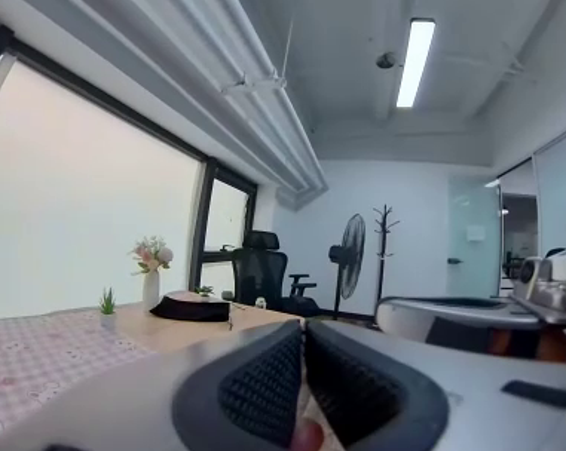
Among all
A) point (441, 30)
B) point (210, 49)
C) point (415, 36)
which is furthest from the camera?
point (441, 30)

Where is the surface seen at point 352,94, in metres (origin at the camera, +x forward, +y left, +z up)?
(2.915, -1.021, 1.962)

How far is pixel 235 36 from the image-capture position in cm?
82.9

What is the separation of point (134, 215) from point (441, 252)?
3624 millimetres

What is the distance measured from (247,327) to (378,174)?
121.75 inches

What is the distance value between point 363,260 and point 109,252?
297.7 centimetres

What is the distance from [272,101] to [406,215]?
8.598 feet

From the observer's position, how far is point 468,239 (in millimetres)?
2697

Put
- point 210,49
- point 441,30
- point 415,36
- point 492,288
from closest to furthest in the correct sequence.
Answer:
1. point 210,49
2. point 415,36
3. point 441,30
4. point 492,288

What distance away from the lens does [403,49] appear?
5.940ft

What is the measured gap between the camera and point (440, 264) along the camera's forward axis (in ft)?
9.17

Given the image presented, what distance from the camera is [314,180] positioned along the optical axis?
3.16 meters

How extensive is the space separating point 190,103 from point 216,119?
280 mm

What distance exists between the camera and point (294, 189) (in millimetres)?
3468

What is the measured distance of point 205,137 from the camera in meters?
1.51

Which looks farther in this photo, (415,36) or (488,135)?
(488,135)

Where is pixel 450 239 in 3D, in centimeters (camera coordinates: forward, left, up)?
(278.5, -245.0, -24.0)

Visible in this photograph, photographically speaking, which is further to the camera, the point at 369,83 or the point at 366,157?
the point at 366,157

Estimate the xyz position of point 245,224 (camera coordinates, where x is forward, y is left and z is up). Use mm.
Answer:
(2761, 460, 7)

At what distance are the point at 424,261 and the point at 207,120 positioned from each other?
10.520 ft

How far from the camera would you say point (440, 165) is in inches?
116.14

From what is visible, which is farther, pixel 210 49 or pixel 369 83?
pixel 369 83

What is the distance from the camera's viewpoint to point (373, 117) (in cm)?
337.9
